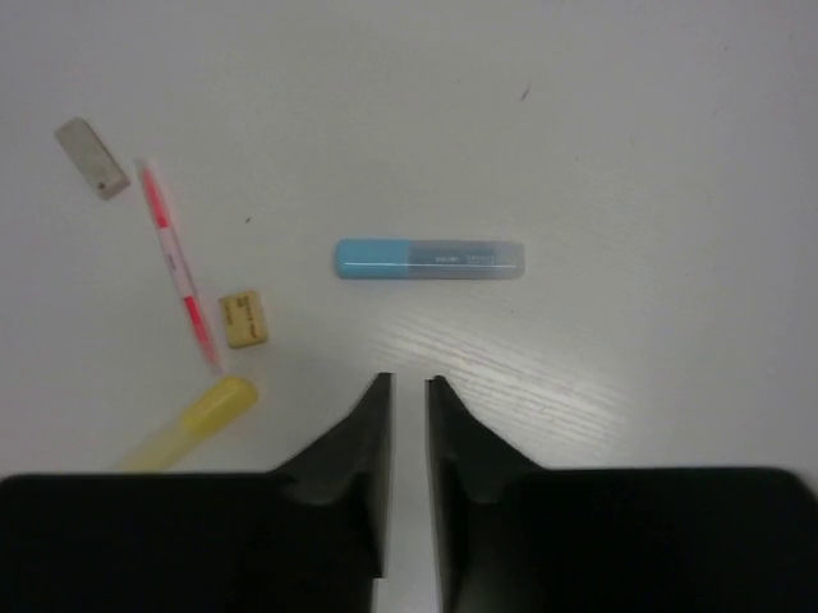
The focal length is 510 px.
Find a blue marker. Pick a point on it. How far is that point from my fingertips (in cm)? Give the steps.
Where the fingertips would meet: at (408, 385), depth ≈ 14.9 cm
Blue marker: at (428, 259), depth ≈ 31.1 cm
Forward = object depth - fingertip depth = 31.1 - 14.9 = 16.2 cm
Right of the fingertips ≈ 0.9 cm
Down from the fingertips ≈ -5.4 cm
Straight-line distance = sqrt(forward^2 + right^2 + down^2) = sqrt(16.2^2 + 0.9^2 + (-5.4)^2) = 17.1 cm
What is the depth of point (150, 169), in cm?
33.2
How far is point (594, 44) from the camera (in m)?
0.341
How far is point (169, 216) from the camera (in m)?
0.328
